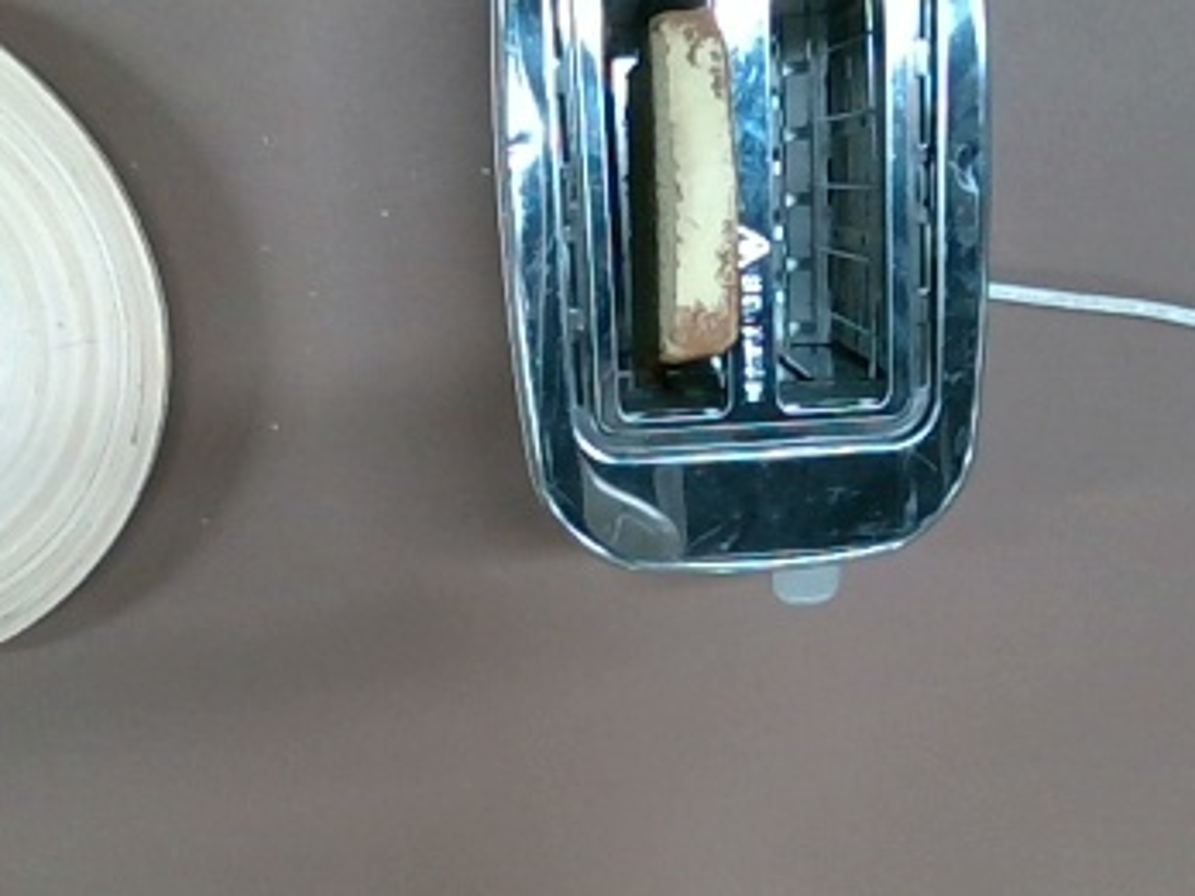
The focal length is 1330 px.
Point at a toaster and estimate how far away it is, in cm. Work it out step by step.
Location: (746, 163)
Endpoints: (498, 194), (986, 147)
Apparent size = sqrt((986 - 498)**2 + (194 - 147)**2) = 490 px
Actual size ~ 15.6 cm
Distance from the camera = focal length * actual size / apparent size = 1330 * 15.6 / 490 = 42.3 cm
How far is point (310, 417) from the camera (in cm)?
61.0
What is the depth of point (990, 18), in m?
0.58
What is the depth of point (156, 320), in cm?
55.4
